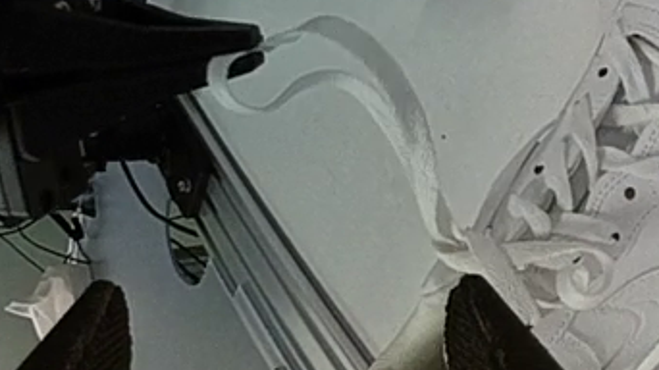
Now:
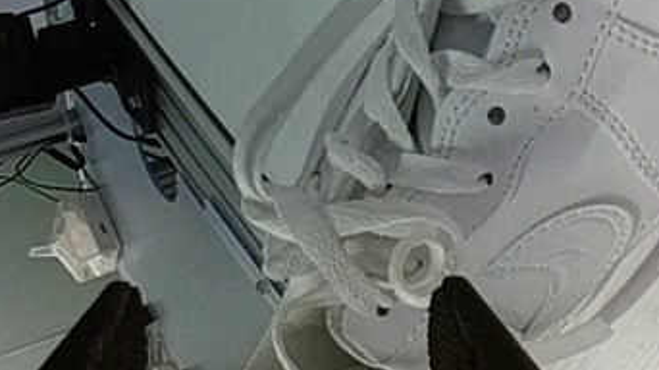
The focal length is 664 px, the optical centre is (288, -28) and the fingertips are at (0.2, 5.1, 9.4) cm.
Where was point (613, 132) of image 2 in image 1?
out of view
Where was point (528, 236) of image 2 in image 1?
[631, 283]
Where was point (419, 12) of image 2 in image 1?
[592, 119]
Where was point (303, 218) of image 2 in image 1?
[487, 252]
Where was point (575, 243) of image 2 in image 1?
[656, 296]
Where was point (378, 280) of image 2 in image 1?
[538, 300]
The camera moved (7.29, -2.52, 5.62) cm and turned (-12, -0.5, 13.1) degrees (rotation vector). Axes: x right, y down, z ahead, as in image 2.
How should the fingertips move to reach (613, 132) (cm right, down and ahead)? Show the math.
In image 1: out of view, so can't triangulate
Depth ≈ 12.6 cm
Right of the camera ≈ 6.9 cm
Down from the camera ≈ 3.4 cm
From the fingertips = (right, down, depth) - fingertips = (6.9, 3.4, 12.6) - (0.2, 5.1, 9.4) = (6.7, -1.7, 3.2) cm
Between the fingers? no
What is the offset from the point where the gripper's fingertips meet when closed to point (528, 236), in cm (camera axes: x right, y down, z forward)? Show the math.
In image 1: (631, 283)
Lens distortion: too large to triangulate
Depth ≈ 13.3 cm
Right of the camera ≈ 5.3 cm
Down from the camera ≈ 5.9 cm
From the fingertips = (right, down, depth) - fingertips = (5.3, 5.9, 13.3) - (0.2, 5.1, 9.4) = (5.1, 0.8, 3.9) cm
Between the fingers? no
